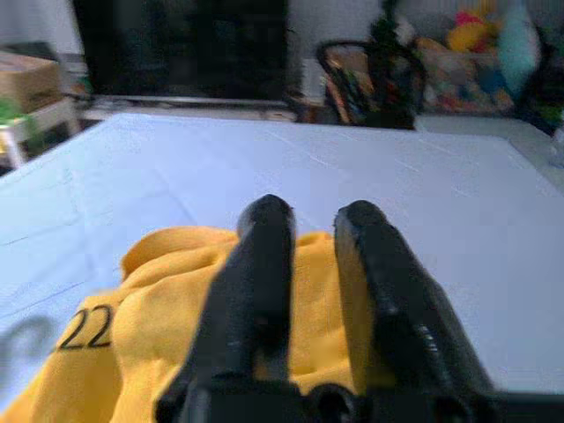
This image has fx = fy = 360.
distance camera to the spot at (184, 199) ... 43.5 cm.
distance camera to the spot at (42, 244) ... 35.1 cm.
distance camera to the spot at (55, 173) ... 48.5 cm.
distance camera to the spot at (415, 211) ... 42.6 cm.
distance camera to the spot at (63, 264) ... 32.7 cm.
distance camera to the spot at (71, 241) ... 35.7 cm.
